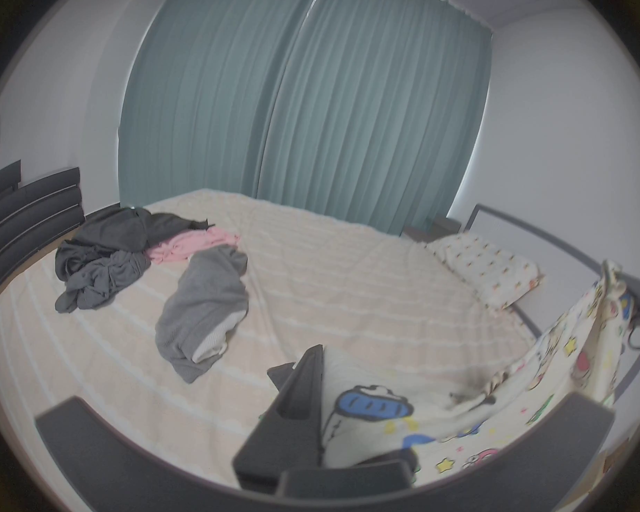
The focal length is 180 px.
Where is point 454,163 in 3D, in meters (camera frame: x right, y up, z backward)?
(1.161, 0.798, -1.220)

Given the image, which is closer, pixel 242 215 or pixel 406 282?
pixel 406 282

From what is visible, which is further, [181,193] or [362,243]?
[181,193]

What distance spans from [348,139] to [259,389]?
4.850 ft

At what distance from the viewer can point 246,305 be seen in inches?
13.54

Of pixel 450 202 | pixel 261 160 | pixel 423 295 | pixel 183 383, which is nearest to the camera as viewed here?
pixel 183 383

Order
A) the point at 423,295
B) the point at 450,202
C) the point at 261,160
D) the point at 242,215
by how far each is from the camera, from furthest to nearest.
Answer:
the point at 450,202 > the point at 261,160 > the point at 242,215 > the point at 423,295

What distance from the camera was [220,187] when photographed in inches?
53.58

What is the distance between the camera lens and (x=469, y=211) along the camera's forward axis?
3.779 feet

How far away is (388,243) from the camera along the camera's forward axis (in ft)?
3.204

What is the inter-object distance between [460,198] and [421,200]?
1.167 ft

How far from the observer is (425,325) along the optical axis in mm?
425

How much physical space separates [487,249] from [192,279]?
134.5 cm

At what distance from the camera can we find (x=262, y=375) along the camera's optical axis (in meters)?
0.240

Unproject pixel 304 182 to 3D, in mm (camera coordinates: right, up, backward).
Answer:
(-126, 576, -1346)

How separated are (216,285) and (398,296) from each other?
495 mm

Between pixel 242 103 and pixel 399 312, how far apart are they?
1.644 meters

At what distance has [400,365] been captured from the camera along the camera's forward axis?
29.9 cm

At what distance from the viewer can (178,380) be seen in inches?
7.37

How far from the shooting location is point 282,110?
3.523 feet

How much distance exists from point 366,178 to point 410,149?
43.9 cm

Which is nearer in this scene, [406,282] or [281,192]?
[406,282]

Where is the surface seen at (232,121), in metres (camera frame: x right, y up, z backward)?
(-0.685, 1.040, -1.104)
